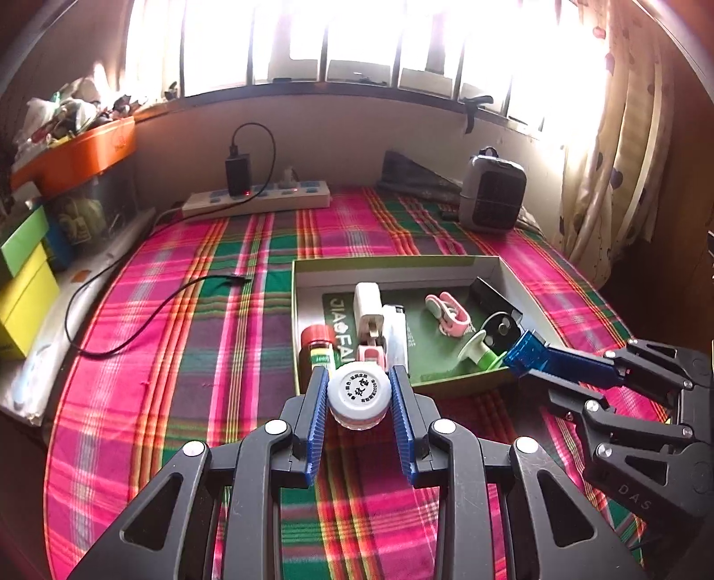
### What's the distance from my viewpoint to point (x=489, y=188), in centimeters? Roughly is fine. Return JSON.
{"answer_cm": 37}

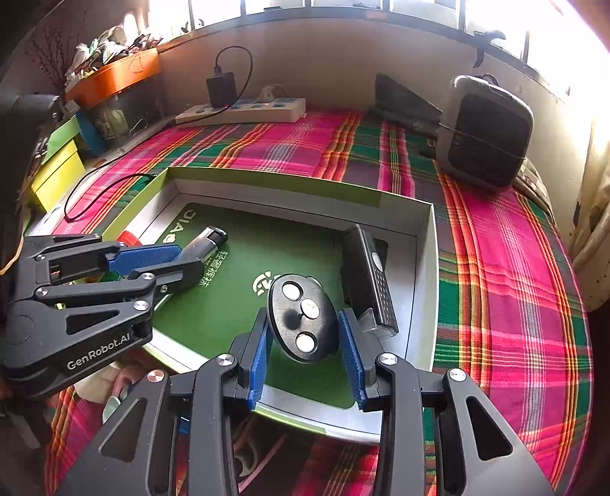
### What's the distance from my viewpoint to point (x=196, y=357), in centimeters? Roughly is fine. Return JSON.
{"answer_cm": 12}

